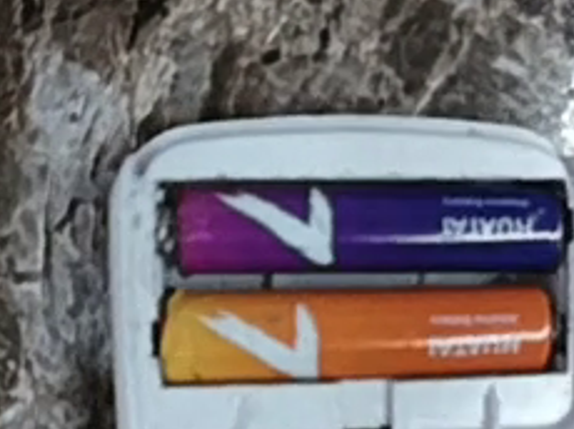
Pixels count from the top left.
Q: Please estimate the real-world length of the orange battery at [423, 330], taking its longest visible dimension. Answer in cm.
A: about 4.2cm
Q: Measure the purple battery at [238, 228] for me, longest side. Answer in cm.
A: about 4.2cm
